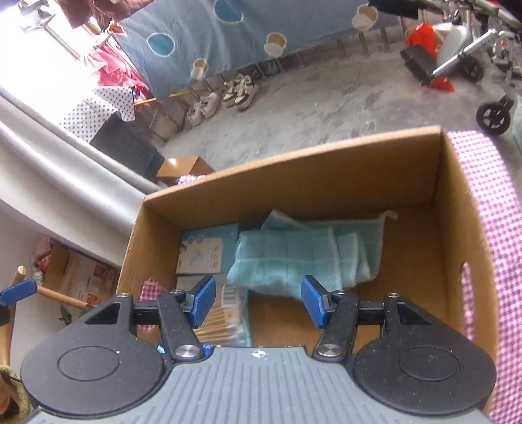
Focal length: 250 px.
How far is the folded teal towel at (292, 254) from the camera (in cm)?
26.9
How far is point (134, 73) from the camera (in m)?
1.478
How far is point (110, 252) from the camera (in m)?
1.100
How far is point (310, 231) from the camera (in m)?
0.278
